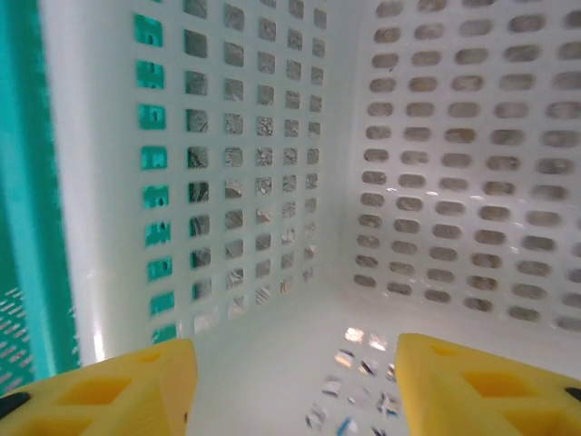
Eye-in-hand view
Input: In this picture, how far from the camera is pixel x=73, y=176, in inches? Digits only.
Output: 3.3
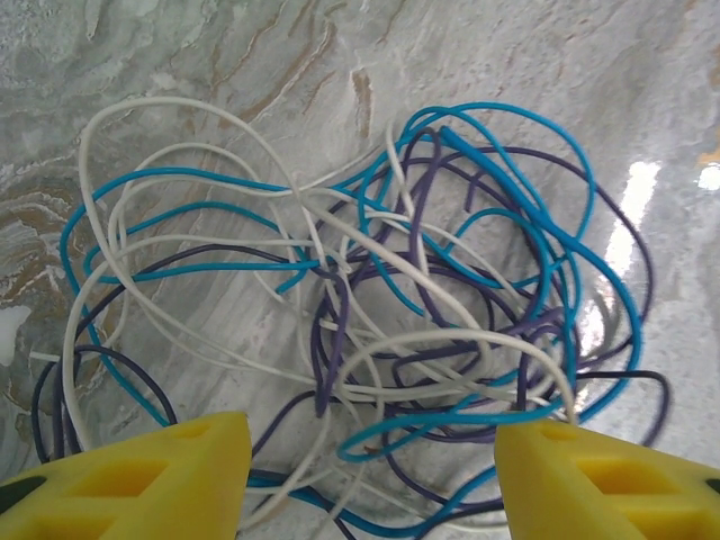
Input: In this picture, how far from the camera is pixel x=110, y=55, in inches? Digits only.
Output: 6.2
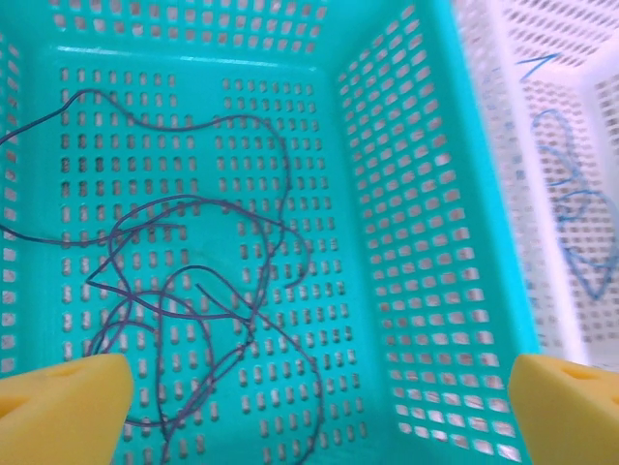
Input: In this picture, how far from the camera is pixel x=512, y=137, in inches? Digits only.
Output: 8.3
